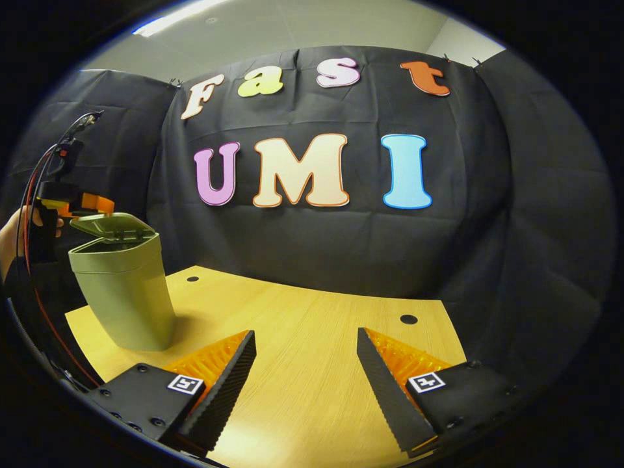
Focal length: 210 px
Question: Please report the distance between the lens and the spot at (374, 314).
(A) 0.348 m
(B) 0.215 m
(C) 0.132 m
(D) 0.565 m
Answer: D

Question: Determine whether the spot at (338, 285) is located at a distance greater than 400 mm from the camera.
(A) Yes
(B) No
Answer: A

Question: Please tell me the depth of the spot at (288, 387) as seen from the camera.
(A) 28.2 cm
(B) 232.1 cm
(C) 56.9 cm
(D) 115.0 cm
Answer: A

